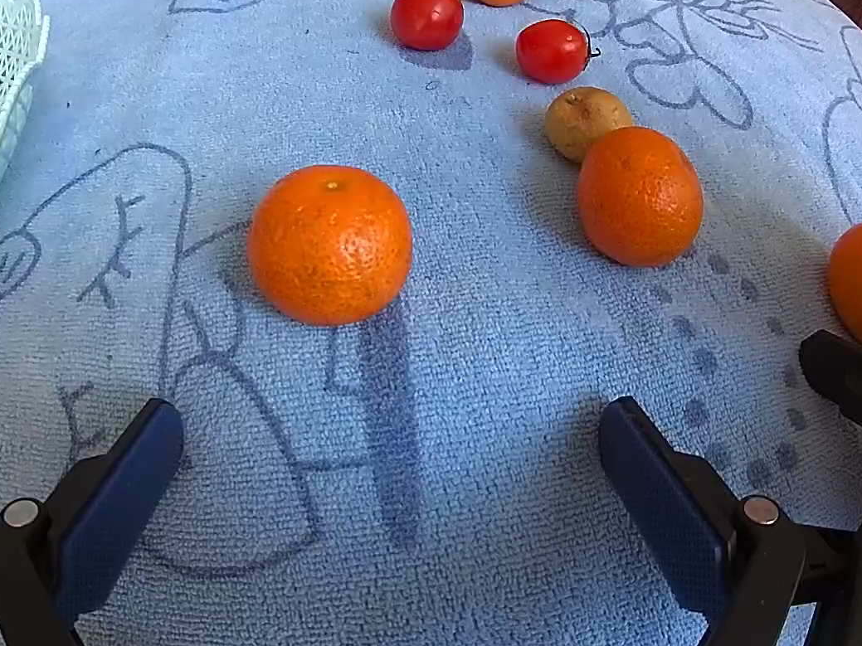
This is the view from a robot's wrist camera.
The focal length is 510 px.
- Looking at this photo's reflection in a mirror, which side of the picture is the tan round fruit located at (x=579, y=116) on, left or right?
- Left
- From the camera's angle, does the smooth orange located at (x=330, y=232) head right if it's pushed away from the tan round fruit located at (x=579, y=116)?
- No
